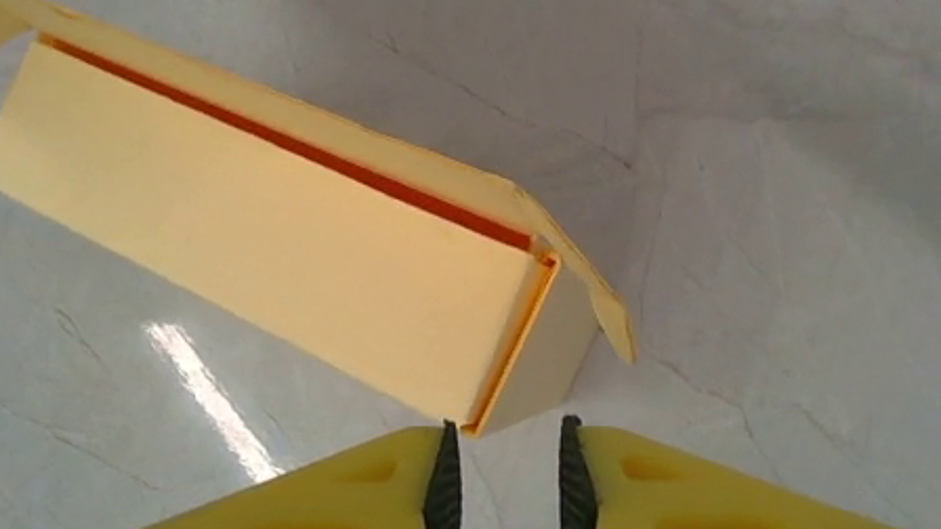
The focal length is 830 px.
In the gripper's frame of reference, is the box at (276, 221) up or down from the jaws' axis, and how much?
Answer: 21 millimeters down
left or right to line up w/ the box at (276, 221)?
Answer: left
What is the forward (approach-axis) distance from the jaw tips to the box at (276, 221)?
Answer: 91 millimeters
